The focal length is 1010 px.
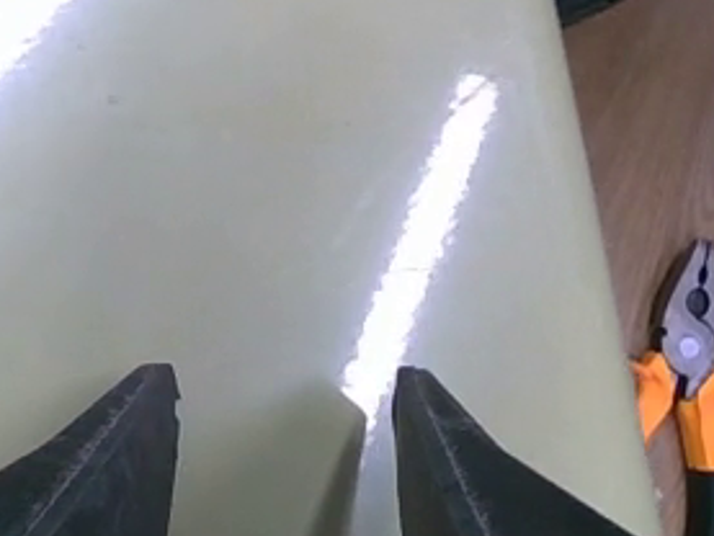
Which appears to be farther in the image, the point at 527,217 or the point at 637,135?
the point at 637,135

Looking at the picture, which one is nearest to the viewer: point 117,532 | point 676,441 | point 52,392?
point 117,532

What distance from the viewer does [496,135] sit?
178mm

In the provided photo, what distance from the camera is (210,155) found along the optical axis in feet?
0.536

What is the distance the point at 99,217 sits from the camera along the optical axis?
0.513 ft

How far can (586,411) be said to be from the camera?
17.6 cm

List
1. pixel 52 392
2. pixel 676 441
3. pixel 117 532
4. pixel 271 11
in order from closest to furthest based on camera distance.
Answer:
pixel 117 532
pixel 52 392
pixel 271 11
pixel 676 441

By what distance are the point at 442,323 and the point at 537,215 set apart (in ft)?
0.087

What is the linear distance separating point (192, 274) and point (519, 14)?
7.7 centimetres

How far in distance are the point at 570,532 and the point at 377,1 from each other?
4.50 inches

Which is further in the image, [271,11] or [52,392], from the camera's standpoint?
[271,11]

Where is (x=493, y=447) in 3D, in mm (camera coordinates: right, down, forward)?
(15, 19, 110)

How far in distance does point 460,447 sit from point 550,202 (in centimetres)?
8.0

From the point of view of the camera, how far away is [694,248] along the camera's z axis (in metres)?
0.382

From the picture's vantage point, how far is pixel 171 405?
0.463 ft

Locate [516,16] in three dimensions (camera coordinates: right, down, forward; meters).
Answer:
(0.029, -0.045, 0.183)

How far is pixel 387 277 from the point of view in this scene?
0.553 feet

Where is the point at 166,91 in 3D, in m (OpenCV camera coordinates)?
(-0.031, -0.029, 0.163)

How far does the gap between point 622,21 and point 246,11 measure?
0.880ft

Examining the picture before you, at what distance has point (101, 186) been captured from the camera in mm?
157

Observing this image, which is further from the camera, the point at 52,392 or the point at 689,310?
the point at 689,310

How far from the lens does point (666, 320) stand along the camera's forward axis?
1.230 ft
